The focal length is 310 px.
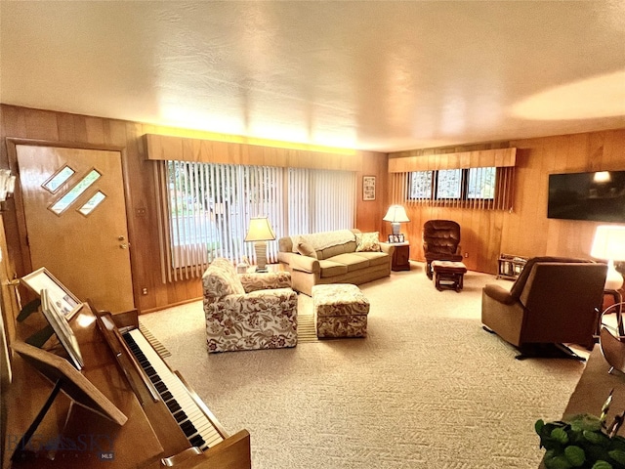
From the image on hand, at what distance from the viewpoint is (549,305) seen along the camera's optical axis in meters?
2.73

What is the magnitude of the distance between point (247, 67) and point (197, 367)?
8.07 ft

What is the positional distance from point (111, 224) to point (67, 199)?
1.57ft

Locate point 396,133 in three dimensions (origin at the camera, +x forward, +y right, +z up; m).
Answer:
(4.49, 1.23, 1.47)

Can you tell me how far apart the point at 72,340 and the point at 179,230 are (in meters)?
3.24

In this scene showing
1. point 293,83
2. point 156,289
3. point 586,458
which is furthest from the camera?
point 156,289

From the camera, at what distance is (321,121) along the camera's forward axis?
369 centimetres

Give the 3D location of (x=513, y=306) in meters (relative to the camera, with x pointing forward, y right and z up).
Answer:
(2.90, 1.89, -0.68)

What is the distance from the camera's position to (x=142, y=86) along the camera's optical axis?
242 cm

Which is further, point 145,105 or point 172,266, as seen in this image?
point 172,266

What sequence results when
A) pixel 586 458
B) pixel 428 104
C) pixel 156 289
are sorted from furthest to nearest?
pixel 156 289 → pixel 428 104 → pixel 586 458

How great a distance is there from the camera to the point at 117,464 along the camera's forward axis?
0.79 metres

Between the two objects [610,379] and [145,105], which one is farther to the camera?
[145,105]

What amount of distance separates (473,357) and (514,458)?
45.7 inches

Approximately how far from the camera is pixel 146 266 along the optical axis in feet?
13.0

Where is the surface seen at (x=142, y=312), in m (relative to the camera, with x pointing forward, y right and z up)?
(3.93, -2.17, -0.99)

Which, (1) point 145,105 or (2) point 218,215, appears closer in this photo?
(1) point 145,105

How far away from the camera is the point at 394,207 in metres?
6.08

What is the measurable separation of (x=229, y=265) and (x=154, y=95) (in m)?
1.74

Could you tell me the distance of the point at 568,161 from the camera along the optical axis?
4.56m

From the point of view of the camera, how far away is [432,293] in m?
4.65

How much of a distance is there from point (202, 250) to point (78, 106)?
7.03 feet

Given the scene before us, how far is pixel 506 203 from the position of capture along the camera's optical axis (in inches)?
207
